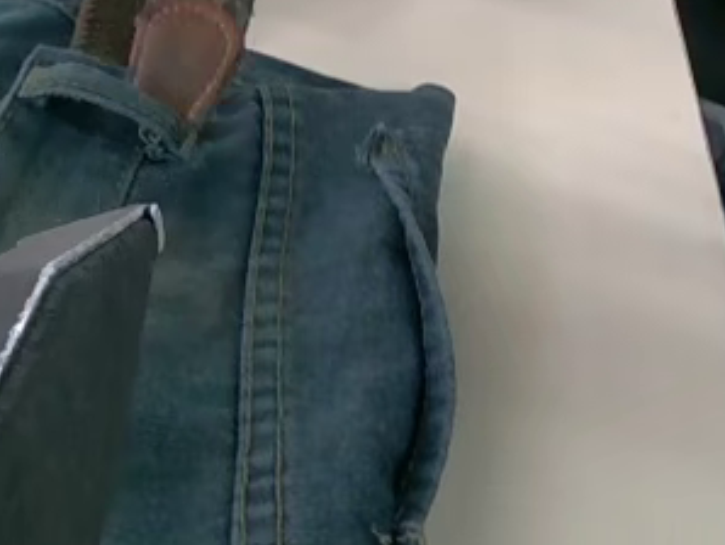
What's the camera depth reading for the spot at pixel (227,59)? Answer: roughly 30 centimeters
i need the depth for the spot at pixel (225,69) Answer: roughly 30 centimeters
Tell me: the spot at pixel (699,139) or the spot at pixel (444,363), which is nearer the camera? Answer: the spot at pixel (444,363)
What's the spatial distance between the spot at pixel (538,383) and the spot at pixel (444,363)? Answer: roughly 5 centimeters
